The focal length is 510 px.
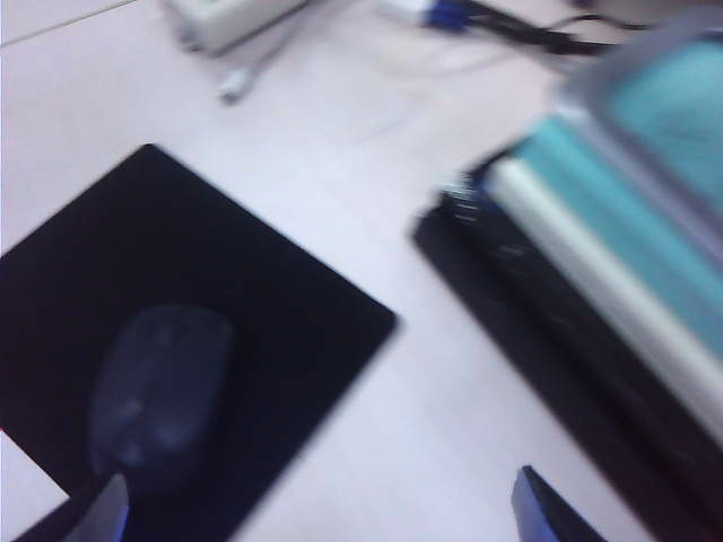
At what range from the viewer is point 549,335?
0.277m

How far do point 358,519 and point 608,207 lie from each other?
0.647ft

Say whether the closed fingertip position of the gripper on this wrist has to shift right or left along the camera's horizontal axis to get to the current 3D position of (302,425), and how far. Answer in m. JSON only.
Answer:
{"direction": "left", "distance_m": 0.027}

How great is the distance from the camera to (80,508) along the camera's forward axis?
80 millimetres

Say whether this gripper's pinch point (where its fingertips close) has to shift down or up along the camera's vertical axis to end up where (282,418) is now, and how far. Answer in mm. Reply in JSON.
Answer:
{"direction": "down", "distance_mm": 44}

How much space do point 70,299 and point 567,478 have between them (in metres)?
0.299

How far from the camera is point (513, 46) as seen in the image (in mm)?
425

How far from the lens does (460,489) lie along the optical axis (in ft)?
0.890

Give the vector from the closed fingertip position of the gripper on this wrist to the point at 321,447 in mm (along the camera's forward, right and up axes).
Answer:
(181, -16, -59)

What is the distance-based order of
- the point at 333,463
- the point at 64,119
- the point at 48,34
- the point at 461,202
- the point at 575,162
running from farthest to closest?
the point at 48,34 → the point at 64,119 → the point at 461,202 → the point at 333,463 → the point at 575,162

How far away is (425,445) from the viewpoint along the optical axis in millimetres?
280

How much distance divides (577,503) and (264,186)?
0.874ft

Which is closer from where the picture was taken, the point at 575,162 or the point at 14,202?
the point at 575,162

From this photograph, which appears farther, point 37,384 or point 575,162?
point 37,384

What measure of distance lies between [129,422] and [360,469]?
11.7 cm

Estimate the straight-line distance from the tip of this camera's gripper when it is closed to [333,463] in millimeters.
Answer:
190

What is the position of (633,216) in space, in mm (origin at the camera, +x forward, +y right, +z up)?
(237, 122, 24)

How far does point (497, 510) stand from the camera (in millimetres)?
268

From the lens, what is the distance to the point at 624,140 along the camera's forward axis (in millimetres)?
246

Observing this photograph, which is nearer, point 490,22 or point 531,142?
point 531,142

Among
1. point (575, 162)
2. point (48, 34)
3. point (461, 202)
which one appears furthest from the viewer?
point (48, 34)

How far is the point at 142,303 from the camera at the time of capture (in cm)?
30.6

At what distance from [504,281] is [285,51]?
0.260 meters

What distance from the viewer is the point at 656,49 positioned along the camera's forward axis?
0.278 m

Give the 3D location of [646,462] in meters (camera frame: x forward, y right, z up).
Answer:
(0.253, 0.137, -0.095)

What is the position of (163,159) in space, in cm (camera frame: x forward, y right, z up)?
(35.5, -14.1, 7.5)

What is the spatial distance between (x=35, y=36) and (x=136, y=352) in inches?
11.99
